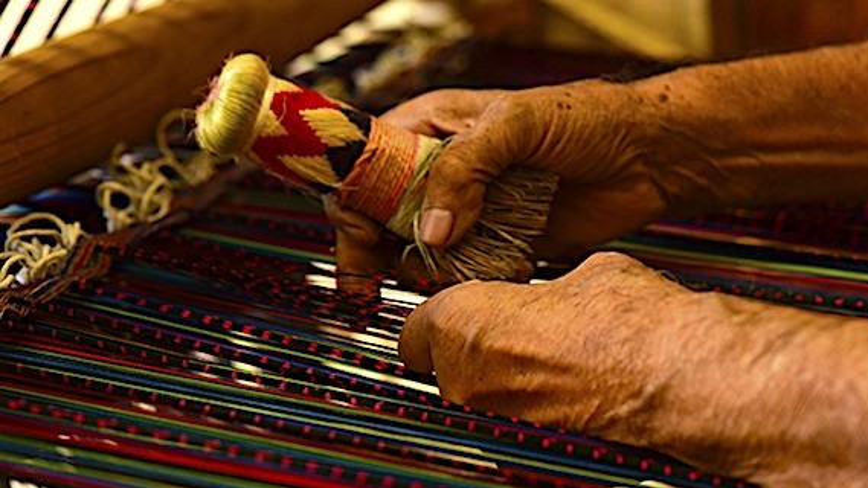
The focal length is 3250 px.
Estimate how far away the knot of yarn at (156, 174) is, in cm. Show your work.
Endpoints: (108, 233), (220, 159)
Real size: about 5.7 cm
Apparent size = sqrt((220 - 108)^2 + (233 - 159)^2) = 134 px
Depth = focal length * real size / apparent size = 3250 * 5.7 / 134 = 138.2 cm
